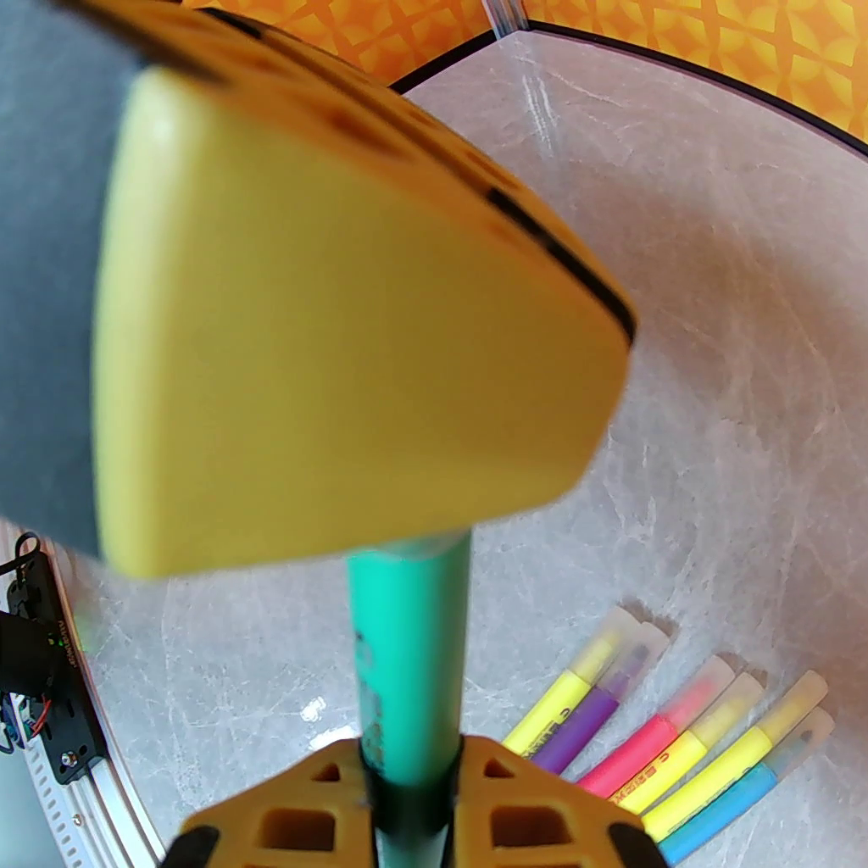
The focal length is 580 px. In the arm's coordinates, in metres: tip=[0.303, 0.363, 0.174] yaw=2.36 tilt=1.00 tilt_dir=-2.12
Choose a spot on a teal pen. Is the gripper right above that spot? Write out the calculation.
Teal pen: at (404, 659)
Spot straight below the gripper: (526, 740)
Gap right in the image ~ 0.010 m, ignoring height (the point only appears left of the landing spot because of the viewpoint)
Gap up in the image ~ 0.011 m
Image right, in the arm's axes = (cos(yaw), sin(yaw)) = (cos(2.36), sin(2.36)) = (-0.710, 0.704)
Image up, in the arm's axes = (-sin(yaw), cos(yaw)) = (-0.704, -0.710)
Move = gap right * image right + gap up * image up = 0.010 * (-0.710, 0.704) + 0.011 * (-0.704, -0.710) = (-0.015, -0.001) m
New position = tip + move = (0.303, 0.363) + (-0.015, -0.001) = (0.288, 0.362) m
Length of the move = sqrt((-0.015)**2 + (-0.001)**2) = 0.015 m
Lined up (within 0.02 m)? 0.015 < 0.02, so yes
